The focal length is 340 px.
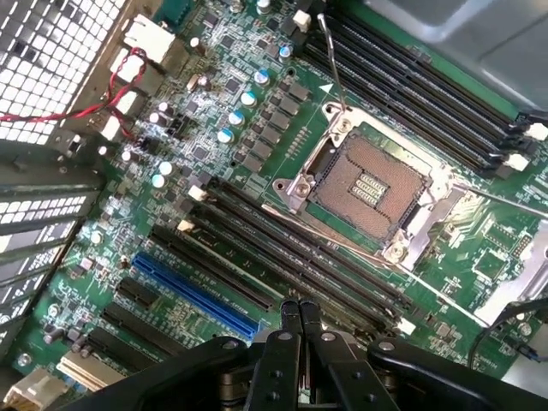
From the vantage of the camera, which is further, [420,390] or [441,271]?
[441,271]

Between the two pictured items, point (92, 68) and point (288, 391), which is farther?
point (92, 68)

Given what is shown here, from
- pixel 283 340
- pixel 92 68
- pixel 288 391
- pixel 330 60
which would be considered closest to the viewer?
pixel 288 391

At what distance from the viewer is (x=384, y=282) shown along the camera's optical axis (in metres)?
0.21

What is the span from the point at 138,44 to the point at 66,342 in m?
0.20

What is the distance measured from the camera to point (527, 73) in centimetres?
17.5

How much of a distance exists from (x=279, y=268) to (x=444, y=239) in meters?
0.11

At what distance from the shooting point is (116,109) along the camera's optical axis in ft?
0.65

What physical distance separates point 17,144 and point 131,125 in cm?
6.4

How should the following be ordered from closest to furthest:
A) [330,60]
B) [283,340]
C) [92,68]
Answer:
[283,340], [92,68], [330,60]

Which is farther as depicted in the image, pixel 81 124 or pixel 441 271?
pixel 441 271

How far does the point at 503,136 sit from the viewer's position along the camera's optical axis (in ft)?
0.65

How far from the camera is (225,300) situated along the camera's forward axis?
0.720 feet

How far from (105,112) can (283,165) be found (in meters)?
0.11

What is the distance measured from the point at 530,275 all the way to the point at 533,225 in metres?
0.07

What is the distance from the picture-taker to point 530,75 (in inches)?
6.89

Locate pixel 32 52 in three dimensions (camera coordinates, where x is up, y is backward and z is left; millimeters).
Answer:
(64, -136, 98)

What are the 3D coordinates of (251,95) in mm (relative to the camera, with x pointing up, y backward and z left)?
(67, -199, 13)

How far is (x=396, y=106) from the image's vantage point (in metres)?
0.20

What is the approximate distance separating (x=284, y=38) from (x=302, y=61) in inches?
0.69

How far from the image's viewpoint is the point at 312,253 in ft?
0.70

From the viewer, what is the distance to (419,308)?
214mm

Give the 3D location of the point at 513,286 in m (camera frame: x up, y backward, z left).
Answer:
(-0.036, -0.155, -0.111)
